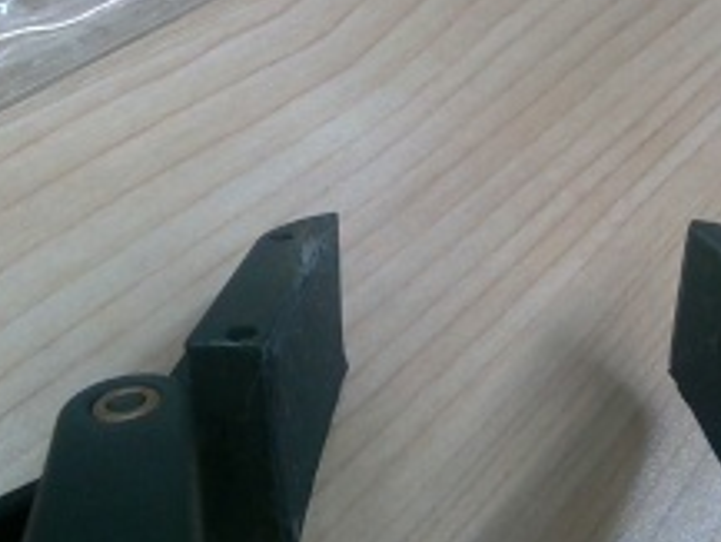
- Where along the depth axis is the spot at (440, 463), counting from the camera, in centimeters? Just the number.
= 10.3
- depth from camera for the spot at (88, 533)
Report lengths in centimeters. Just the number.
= 5.5
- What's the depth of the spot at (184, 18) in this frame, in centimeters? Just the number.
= 14.1
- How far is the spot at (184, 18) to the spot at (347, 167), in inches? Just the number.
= 1.8
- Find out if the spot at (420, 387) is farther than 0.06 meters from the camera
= Yes
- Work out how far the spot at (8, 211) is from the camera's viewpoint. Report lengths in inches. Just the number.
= 4.7
